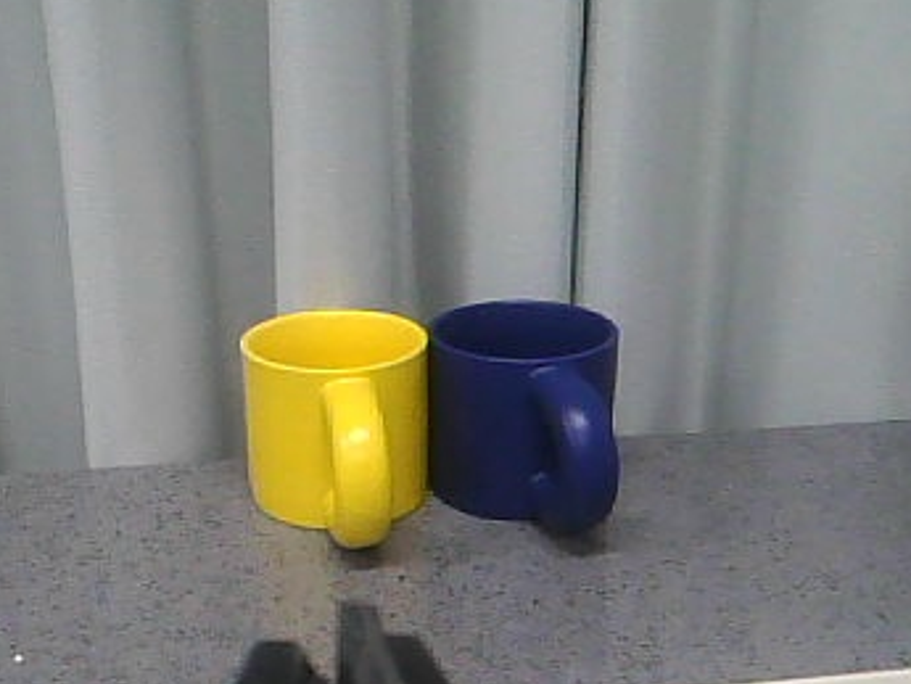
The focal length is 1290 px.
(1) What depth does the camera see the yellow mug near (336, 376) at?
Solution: 570mm
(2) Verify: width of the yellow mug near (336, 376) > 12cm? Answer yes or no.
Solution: no
